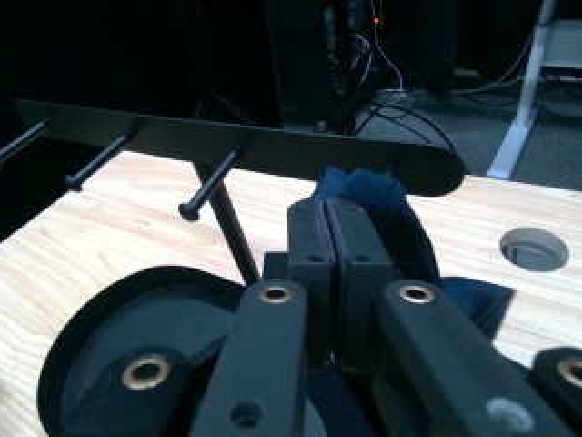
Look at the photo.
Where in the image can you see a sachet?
Not in this picture
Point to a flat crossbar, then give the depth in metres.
(206, 139), 0.18 m
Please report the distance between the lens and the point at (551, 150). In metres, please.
1.41
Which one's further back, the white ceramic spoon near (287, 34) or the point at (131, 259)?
Not in view
